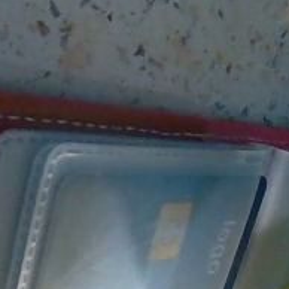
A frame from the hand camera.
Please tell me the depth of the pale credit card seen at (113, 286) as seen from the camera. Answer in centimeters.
about 10.4 cm
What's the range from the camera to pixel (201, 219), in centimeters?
about 11.6 cm
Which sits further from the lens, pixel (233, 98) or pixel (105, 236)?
pixel (233, 98)
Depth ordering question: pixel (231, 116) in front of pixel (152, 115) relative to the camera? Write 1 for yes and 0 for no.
0
